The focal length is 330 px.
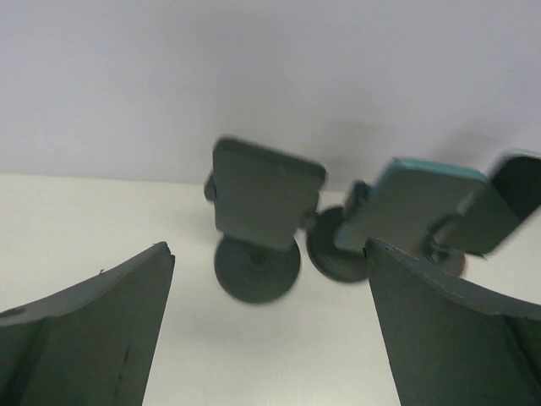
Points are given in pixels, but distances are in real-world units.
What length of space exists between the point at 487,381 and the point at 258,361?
0.353m

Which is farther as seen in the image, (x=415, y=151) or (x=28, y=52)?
(x=415, y=151)

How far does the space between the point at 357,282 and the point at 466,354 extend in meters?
0.374

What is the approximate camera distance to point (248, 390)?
0.369m

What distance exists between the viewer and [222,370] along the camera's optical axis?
1.234ft

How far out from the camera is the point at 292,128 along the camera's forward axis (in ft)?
1.229

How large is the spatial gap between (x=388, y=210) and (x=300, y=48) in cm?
15.7

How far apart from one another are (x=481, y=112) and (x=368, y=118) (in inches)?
4.65

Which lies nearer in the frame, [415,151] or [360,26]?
[360,26]

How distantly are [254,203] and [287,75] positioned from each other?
0.138 meters

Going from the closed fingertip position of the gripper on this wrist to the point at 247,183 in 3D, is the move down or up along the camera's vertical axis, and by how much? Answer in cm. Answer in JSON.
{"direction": "up", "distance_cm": 3.4}

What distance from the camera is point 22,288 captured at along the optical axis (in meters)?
0.395

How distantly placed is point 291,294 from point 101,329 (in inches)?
13.86

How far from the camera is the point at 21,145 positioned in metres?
0.405

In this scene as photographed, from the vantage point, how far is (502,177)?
1.036 feet

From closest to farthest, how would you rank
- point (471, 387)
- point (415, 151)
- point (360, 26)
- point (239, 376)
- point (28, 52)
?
1. point (471, 387)
2. point (360, 26)
3. point (28, 52)
4. point (239, 376)
5. point (415, 151)

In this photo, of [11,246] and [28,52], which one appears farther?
[11,246]

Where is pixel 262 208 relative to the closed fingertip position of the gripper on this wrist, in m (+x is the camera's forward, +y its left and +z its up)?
(0.103, 0.005, 0.017)

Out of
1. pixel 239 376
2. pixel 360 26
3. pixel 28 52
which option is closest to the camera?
pixel 360 26

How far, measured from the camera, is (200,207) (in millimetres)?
465

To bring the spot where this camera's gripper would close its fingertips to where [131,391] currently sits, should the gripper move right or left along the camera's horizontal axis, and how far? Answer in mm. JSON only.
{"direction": "left", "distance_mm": 44}

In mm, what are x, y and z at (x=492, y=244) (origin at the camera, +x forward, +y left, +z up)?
(382, -259, -43)

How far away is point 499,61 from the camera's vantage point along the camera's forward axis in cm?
29.2

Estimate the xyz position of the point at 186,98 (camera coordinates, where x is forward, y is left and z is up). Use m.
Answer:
(0.336, 0.087, 0.111)

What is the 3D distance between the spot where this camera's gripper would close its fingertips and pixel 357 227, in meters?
0.173

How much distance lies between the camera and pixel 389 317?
120 millimetres

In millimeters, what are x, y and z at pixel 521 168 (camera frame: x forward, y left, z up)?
(305, -233, 36)
